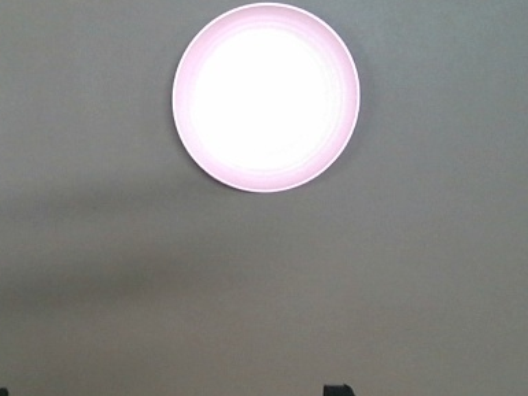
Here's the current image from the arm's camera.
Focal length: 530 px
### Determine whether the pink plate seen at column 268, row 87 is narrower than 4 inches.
no

